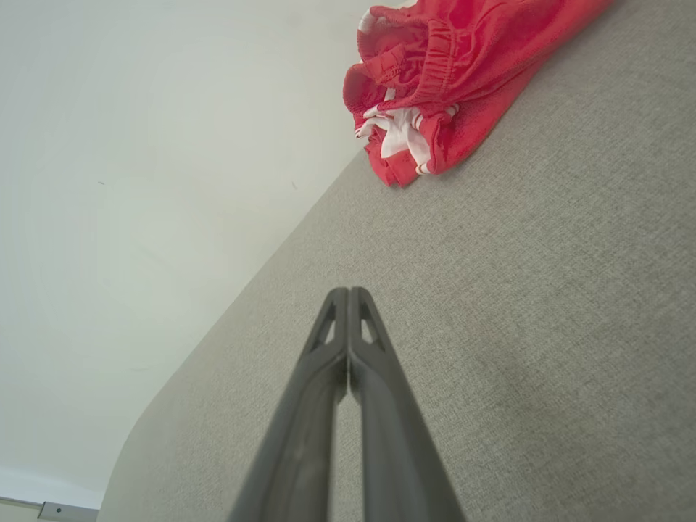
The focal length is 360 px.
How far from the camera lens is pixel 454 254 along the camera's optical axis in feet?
0.657

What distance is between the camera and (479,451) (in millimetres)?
142

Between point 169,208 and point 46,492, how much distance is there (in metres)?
1.049

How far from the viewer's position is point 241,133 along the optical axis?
0.526 m

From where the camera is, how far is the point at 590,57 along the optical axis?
195mm

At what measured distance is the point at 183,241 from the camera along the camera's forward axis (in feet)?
2.017

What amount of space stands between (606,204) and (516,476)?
4.59 inches

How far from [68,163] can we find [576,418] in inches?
26.27

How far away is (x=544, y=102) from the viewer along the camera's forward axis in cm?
20.5

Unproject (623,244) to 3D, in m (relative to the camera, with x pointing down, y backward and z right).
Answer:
(-0.006, -0.136, 0.109)

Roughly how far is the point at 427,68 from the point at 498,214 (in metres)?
0.103

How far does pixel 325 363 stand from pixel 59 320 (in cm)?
81.9

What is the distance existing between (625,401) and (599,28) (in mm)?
213

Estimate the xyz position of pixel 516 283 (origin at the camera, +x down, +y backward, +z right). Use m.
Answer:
(0.011, -0.163, 0.078)

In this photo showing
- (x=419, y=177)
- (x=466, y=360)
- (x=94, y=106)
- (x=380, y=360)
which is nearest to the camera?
(x=380, y=360)

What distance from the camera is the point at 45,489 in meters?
1.008

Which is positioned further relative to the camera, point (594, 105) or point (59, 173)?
point (59, 173)

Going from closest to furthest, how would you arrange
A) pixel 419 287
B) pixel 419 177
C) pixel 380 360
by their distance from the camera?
pixel 380 360 < pixel 419 287 < pixel 419 177

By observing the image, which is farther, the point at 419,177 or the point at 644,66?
the point at 419,177

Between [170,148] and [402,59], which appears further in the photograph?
[170,148]

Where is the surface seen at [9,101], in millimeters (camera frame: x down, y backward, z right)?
(-216, -476, -457)

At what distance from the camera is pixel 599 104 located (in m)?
0.175

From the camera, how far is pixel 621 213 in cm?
14.2
